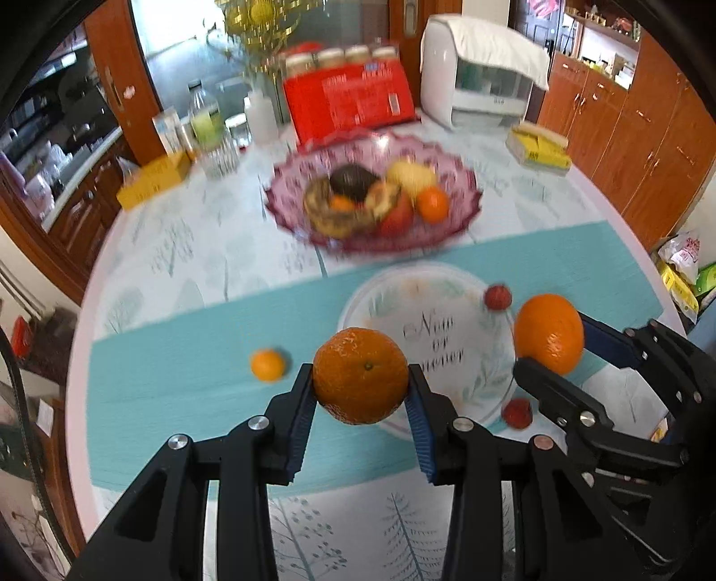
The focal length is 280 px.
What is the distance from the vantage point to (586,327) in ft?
0.370

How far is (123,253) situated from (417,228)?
0.525 m

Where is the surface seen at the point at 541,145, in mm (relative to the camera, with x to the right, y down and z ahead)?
(392, -334, 413)

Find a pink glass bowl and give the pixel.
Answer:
(286, 174)

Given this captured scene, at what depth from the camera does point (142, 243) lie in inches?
15.19

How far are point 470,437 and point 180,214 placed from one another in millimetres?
539

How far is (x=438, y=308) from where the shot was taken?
0.298 metres

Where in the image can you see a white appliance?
(479, 76)

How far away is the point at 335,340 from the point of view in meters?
0.106

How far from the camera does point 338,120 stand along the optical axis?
0.452 m

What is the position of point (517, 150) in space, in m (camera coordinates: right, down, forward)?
(0.352, -0.332, 0.456)

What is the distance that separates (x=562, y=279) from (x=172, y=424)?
53.2 cm

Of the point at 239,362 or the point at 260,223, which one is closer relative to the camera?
the point at 239,362

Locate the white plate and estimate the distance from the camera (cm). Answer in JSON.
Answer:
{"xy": [429, 313], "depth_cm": 29.5}

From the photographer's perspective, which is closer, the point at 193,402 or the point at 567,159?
the point at 193,402

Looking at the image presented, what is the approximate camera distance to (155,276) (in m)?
0.342

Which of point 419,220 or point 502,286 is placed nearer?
point 502,286

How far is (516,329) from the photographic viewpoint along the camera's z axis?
0.122 metres

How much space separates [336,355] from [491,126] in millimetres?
710

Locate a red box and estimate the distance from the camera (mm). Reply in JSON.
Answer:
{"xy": [353, 103], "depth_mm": 441}

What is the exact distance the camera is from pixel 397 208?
0.296m
